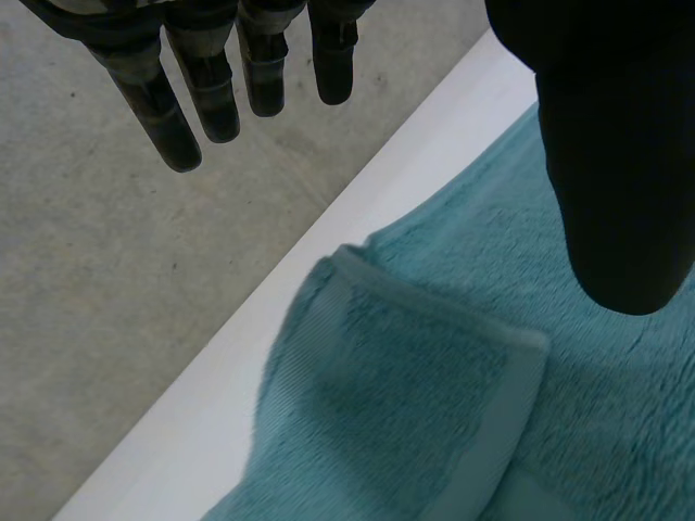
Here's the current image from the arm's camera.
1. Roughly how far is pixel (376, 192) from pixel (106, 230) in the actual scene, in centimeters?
33.1 cm
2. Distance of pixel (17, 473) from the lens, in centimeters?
48.0 cm
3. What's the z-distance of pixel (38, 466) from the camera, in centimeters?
48.8 cm
